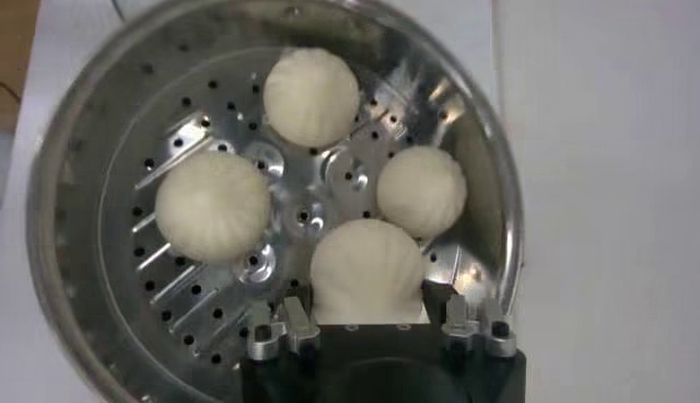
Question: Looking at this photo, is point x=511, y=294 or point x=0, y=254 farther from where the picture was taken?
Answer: point x=0, y=254

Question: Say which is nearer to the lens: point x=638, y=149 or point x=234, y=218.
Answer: point x=234, y=218

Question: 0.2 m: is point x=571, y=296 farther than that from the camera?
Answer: Yes

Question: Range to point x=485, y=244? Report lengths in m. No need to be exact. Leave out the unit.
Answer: 0.28

